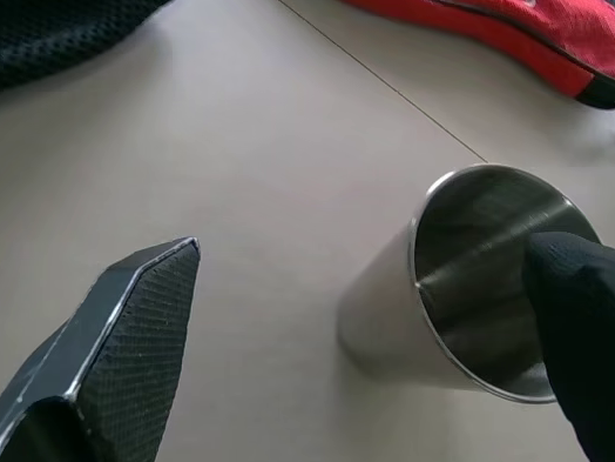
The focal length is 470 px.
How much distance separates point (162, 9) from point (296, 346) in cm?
16.3

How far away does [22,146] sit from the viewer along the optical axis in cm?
17.2

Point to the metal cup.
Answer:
(465, 283)

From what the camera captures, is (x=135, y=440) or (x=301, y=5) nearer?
(x=135, y=440)

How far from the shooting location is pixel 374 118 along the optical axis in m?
0.224

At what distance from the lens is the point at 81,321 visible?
6.5cm

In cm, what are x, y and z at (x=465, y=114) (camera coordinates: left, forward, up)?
(-8.4, 24.2, 6.1)

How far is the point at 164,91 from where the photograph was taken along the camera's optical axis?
19.7 cm

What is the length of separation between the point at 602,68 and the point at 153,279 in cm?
27.8

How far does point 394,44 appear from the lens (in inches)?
9.66

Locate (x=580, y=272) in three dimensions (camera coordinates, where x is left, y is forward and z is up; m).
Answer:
(-0.044, 0.073, -0.007)

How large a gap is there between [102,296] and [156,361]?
0.015 metres

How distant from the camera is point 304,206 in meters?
0.195

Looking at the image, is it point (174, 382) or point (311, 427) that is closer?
point (174, 382)

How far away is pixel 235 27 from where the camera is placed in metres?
0.221

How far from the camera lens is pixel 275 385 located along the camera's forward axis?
6.26 inches

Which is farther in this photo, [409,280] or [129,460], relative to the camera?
[409,280]

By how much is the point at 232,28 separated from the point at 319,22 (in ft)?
0.152
